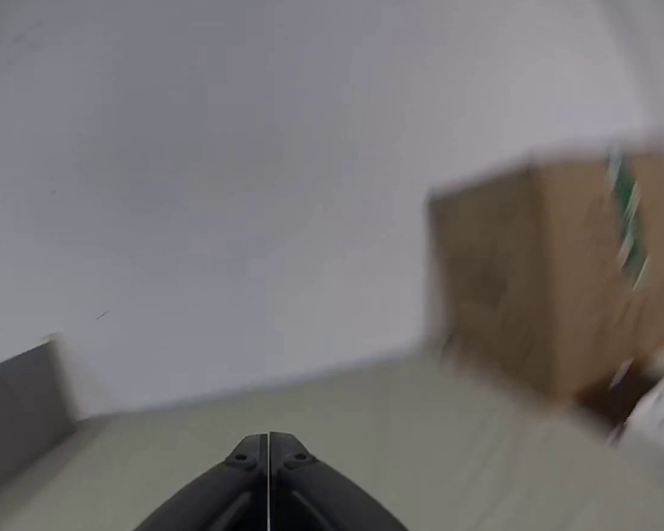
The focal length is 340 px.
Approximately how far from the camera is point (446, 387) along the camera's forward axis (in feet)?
2.973

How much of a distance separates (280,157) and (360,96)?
369 millimetres

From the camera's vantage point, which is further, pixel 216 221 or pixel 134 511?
pixel 216 221

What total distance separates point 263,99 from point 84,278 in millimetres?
957

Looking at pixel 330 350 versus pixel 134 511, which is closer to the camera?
pixel 134 511

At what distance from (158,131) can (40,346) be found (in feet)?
3.161

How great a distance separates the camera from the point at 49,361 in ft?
3.210

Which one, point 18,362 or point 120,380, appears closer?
point 18,362

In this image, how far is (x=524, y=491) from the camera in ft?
1.457

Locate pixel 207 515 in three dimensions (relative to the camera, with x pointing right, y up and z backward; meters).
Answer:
(-0.025, -0.055, -0.058)

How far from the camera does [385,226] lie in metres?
1.181

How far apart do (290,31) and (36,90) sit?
1.157m

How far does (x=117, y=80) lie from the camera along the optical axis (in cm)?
105.6

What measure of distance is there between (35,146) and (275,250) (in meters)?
1.159

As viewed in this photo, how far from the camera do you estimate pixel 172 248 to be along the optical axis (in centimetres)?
111.0

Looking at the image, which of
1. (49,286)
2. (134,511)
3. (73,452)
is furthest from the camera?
(49,286)

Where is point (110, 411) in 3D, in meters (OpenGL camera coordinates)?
(-0.880, -0.590, -1.089)

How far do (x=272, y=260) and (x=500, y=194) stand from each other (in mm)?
741

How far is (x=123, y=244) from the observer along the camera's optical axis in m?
1.090

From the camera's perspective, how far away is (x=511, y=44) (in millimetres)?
1165

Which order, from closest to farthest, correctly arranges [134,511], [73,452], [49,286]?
1. [134,511]
2. [73,452]
3. [49,286]

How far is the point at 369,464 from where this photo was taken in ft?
2.079

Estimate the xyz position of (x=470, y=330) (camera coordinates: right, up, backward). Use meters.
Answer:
(0.444, -0.194, -1.027)
